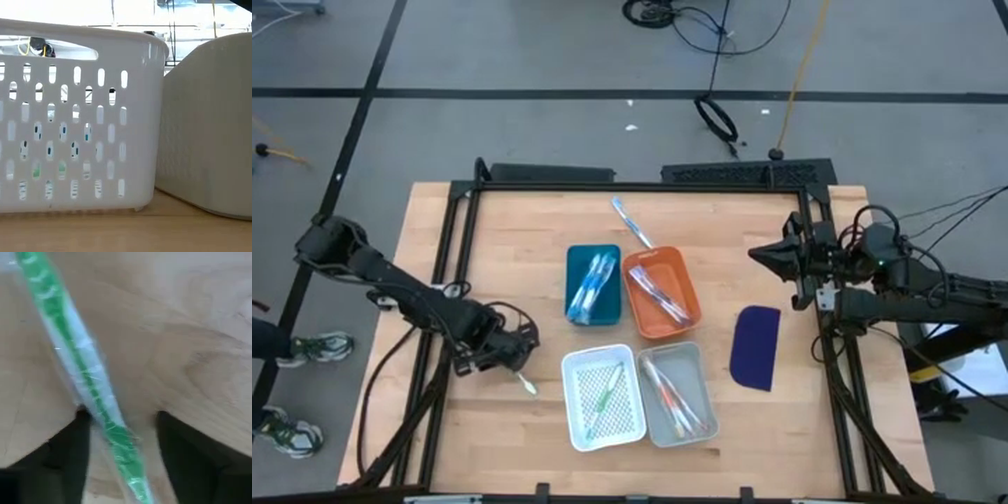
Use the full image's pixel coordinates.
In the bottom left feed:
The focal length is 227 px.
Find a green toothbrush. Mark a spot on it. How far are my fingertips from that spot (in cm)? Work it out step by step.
Where the fingertips would meet: at (121, 420), depth ≈ 11.0 cm
Green toothbrush: at (77, 371), depth ≈ 9.7 cm
Ahead = object depth - fingertip depth = 9.7 - 11.0 = -1.3 cm
Right of the fingertips ≈ -2.0 cm
Down from the fingertips ≈ -2.3 cm
Straight-line distance = √(ahead² + right² + down²) = √((-1.3)² + (-2.0)² + (-2.3)²) = 3.3 cm
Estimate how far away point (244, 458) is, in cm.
6.3
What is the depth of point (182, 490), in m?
0.080
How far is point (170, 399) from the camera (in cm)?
10.0
